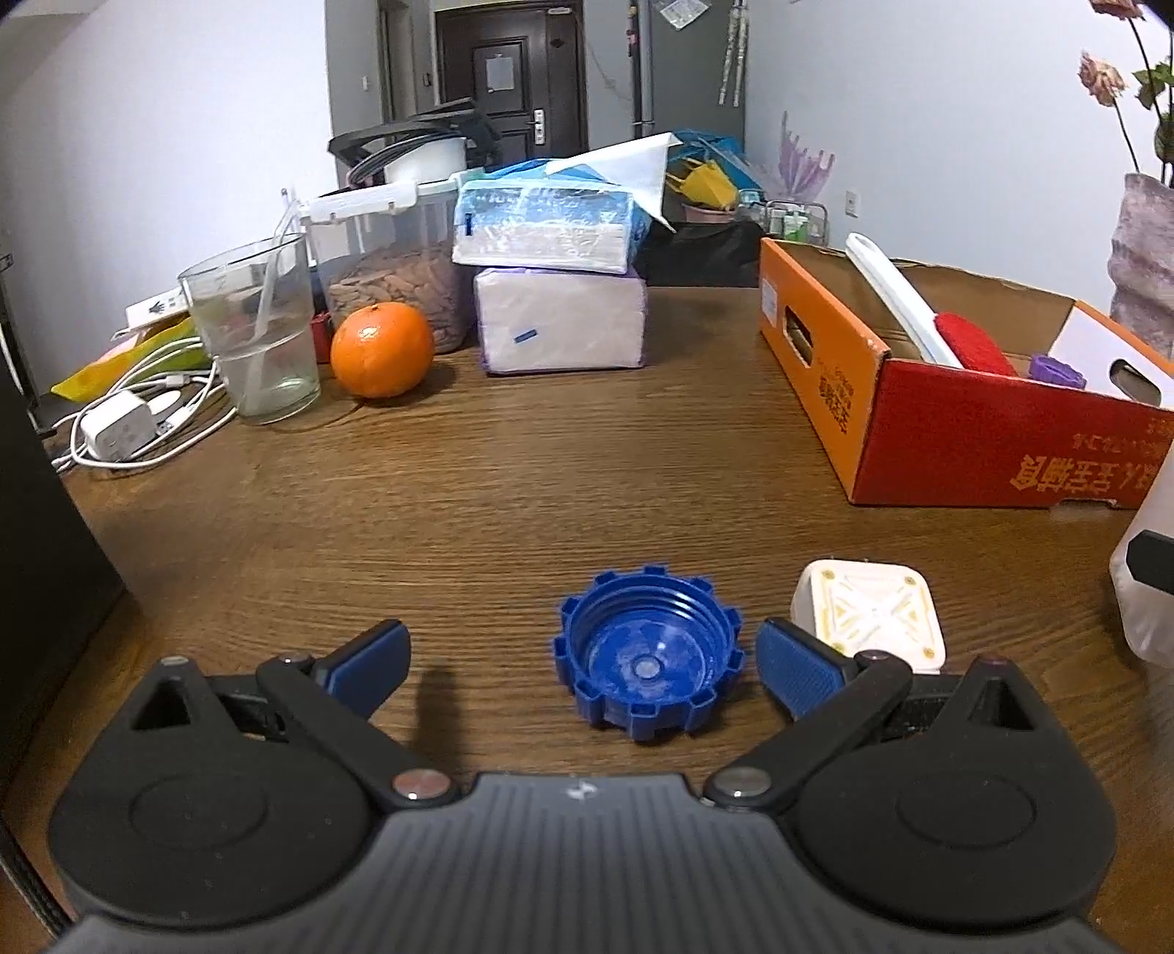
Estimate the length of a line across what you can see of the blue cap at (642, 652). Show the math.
Real size ≈ 5.0 cm
Edge pixels: (556, 665), (735, 640)
Size in the image = √((735 − 556)² + (665 − 640)²) = 181 px
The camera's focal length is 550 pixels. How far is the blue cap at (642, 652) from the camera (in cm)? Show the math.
Distance = focal length × real size / size in the image = 550 × 5.0 / 181 = 15.2 cm
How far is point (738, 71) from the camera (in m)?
2.16
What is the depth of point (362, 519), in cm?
23.0
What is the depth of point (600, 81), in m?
3.49
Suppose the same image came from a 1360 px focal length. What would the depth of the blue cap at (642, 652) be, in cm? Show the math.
Distance = focal length × real size / size in the image = 1360 × 5.0 / 181 = 37.6 cm
